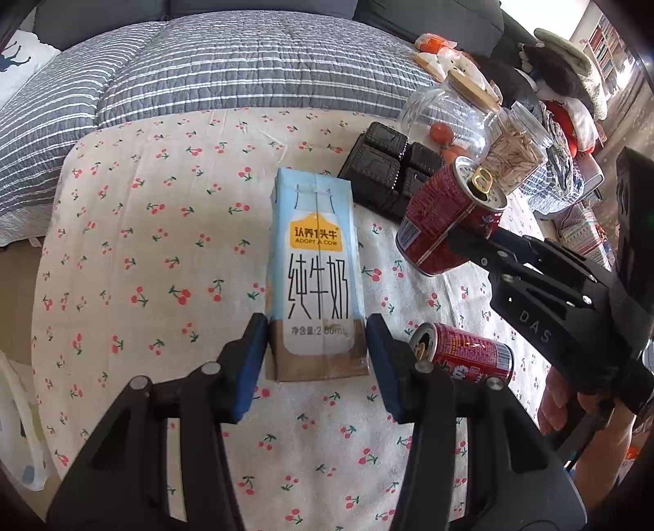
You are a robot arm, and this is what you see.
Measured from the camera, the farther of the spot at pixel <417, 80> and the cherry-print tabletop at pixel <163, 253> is the spot at pixel <417, 80>.
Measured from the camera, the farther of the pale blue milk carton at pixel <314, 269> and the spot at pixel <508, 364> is the spot at pixel <508, 364>.
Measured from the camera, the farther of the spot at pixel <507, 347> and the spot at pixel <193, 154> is the spot at pixel <193, 154>.
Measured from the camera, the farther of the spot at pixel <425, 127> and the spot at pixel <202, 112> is the spot at pixel <425, 127>.
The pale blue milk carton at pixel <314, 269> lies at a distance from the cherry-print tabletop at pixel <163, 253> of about 13cm.
